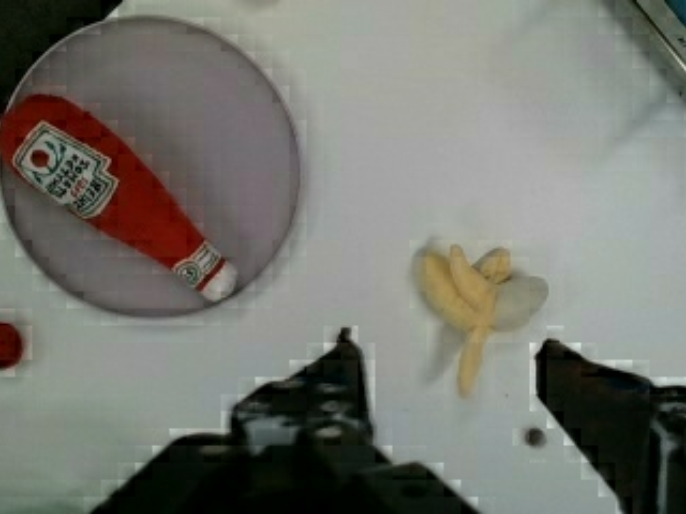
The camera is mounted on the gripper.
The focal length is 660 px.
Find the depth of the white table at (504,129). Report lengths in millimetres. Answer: 580 mm
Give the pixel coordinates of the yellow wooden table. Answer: yellow wooden table not visible
